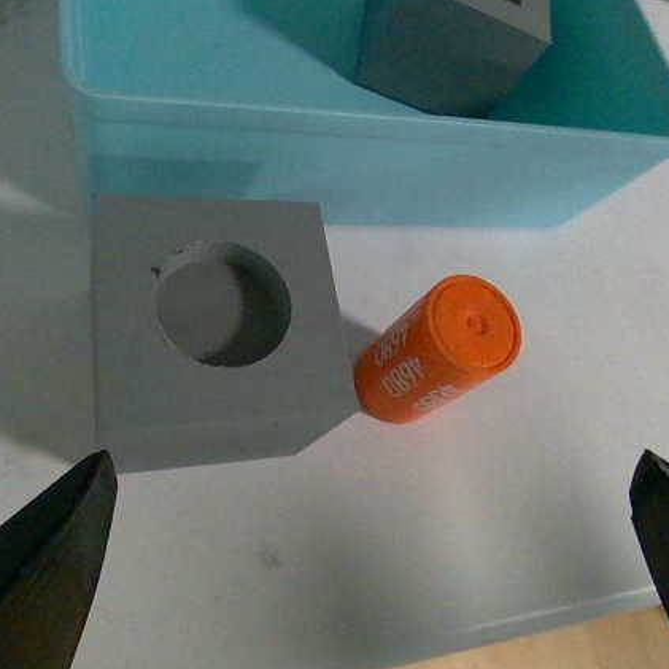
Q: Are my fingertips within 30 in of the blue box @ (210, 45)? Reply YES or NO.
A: YES.
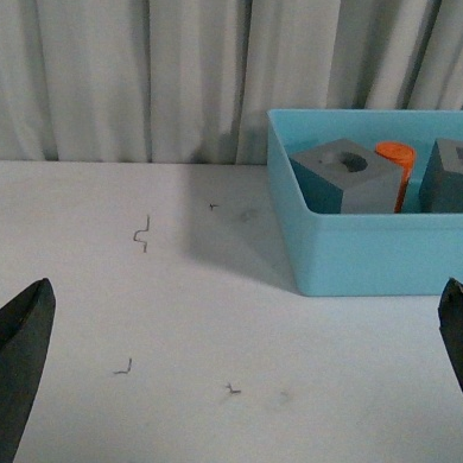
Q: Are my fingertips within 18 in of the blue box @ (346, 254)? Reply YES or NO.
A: YES.
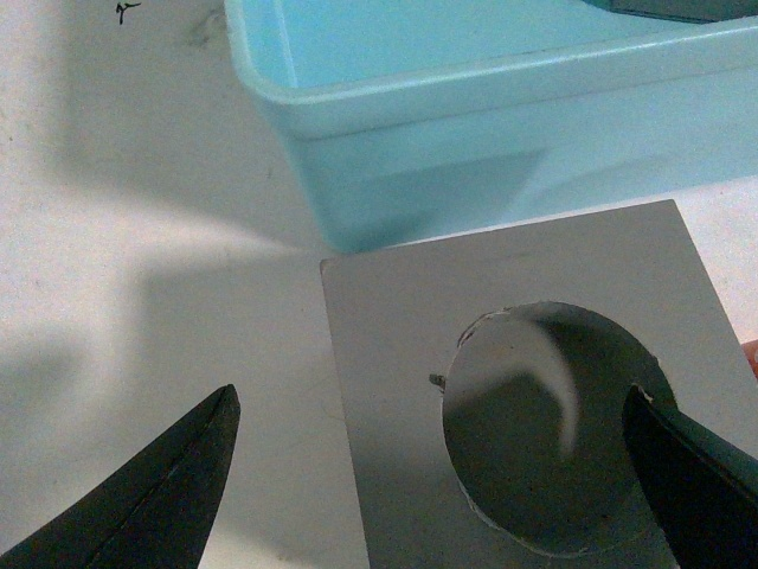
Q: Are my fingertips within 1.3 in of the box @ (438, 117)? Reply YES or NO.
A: NO.
